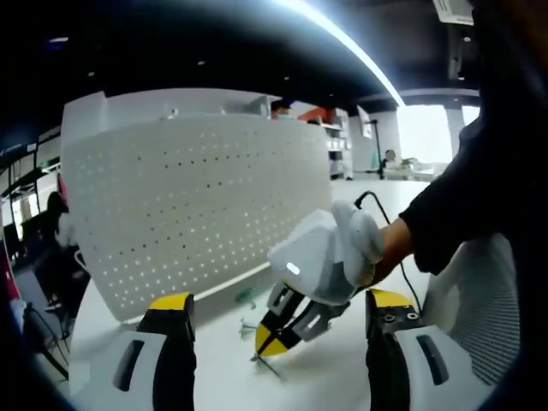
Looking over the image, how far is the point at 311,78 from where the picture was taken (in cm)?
275.2

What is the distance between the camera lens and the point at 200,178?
32.7 cm

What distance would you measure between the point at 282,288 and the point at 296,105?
4251 millimetres

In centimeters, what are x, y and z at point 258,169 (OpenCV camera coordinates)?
(-4.5, -9.2, 41.3)

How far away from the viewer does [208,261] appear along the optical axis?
0.355 m

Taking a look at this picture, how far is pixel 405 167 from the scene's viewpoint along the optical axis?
109.73 inches

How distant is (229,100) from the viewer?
2600mm

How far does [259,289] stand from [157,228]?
245mm

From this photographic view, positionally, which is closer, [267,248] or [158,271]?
[158,271]

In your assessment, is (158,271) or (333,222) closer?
(333,222)

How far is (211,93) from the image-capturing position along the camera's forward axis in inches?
93.34

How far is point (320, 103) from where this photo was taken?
3913mm

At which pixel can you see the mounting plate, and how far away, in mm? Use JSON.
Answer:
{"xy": [196, 205], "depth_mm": 327}

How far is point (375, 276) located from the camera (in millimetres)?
159

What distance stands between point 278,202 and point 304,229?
0.336 m

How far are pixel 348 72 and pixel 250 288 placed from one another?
3.848 metres

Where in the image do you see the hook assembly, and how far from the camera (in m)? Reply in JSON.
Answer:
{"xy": [265, 364], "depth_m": 0.187}

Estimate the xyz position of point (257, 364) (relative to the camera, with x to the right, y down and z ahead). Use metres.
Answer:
(-0.029, 0.219, 0.188)

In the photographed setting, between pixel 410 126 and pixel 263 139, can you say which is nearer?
pixel 263 139
